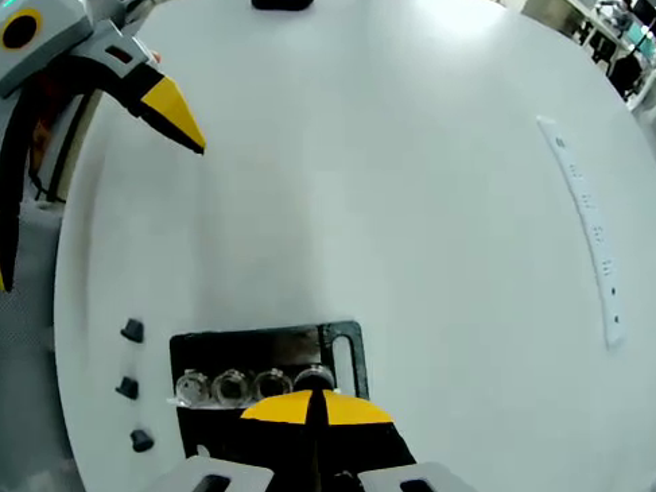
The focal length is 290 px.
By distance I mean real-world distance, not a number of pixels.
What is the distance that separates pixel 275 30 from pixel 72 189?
320 millimetres

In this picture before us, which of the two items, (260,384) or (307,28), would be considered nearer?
(260,384)

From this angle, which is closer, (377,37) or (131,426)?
(131,426)

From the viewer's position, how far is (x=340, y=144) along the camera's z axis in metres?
0.239

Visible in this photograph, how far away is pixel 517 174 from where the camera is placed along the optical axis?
24.6 cm

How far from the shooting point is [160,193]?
218 mm

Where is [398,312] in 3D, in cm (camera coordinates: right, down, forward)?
(5.1, 4.7, 19.9)

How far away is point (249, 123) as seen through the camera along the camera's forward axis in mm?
243

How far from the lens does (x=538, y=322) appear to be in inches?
7.89

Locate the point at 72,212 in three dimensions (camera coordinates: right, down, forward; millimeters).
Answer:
(-265, -39, 208)

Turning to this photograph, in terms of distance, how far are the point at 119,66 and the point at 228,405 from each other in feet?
0.656

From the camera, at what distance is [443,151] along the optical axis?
24.6 cm

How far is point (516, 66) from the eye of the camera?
12.62 inches

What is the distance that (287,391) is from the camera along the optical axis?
0.130 meters

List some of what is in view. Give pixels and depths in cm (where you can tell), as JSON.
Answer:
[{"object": "white power strip", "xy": [594, 236]}, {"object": "dark vise", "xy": [342, 340], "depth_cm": 18.9}]

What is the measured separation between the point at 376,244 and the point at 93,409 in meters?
0.283

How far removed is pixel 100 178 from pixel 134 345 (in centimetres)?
17.7

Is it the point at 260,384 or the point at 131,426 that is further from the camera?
the point at 131,426
